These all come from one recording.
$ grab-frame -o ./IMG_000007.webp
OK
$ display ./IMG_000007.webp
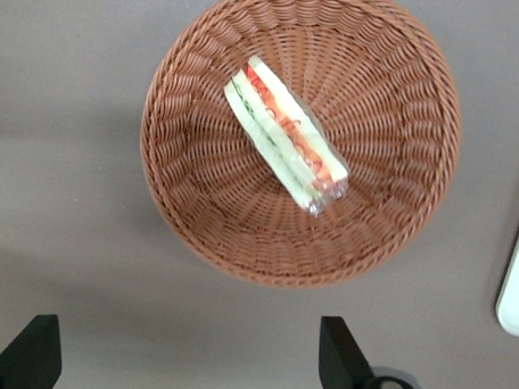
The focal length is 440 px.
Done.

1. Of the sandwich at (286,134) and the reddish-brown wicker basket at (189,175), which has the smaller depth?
sandwich
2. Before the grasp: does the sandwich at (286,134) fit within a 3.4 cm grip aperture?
No.
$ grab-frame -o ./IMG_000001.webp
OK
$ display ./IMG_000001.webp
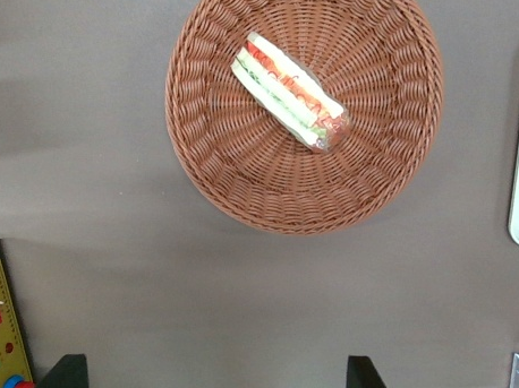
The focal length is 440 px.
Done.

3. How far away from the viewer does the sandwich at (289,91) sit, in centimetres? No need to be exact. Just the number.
42
